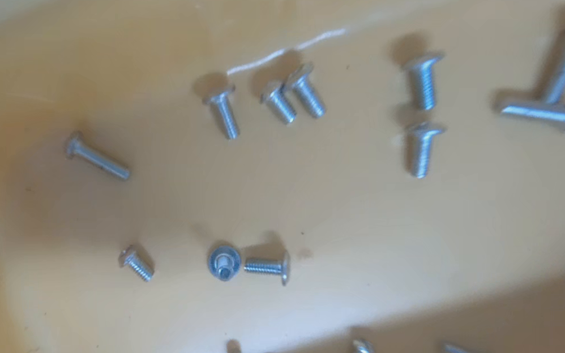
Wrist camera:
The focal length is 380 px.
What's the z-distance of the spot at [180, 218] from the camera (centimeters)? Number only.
13.0

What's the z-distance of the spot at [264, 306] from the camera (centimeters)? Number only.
13.7

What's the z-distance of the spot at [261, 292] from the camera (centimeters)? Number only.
13.7

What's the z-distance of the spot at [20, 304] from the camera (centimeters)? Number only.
12.0

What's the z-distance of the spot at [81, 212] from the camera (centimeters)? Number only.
12.4

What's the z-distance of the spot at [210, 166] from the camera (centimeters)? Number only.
13.1

